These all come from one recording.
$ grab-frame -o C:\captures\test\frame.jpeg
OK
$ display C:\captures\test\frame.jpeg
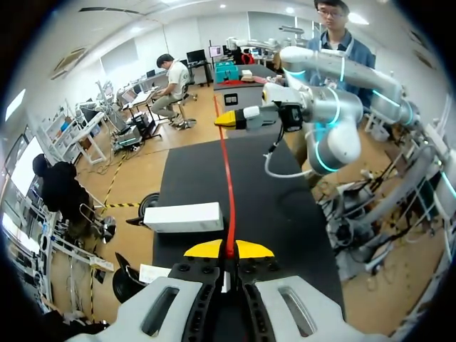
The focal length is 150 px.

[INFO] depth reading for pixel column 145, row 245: 1.25 meters
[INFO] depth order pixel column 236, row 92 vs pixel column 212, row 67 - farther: pixel column 212, row 67
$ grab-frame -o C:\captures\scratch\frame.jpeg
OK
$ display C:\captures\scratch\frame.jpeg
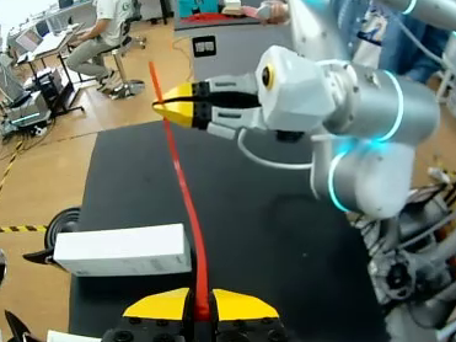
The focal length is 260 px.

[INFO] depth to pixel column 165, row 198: 0.65 meters
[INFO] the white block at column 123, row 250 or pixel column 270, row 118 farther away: the white block at column 123, row 250
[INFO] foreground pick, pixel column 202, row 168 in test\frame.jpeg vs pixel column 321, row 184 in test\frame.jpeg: pixel column 202, row 168 in test\frame.jpeg
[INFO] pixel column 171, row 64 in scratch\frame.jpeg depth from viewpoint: 2.85 meters
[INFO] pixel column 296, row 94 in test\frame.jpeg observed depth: 0.28 meters
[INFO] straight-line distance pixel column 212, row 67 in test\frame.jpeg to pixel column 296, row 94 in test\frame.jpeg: 4.75 meters
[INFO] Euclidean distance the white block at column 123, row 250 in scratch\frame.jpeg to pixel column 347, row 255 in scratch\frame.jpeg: 0.49 meters
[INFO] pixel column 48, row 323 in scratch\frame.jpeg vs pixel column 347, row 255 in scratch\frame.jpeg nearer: pixel column 347, row 255 in scratch\frame.jpeg
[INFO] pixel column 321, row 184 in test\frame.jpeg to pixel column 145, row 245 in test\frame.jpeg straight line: 2.06 meters
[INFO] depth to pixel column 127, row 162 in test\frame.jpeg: 2.07 meters
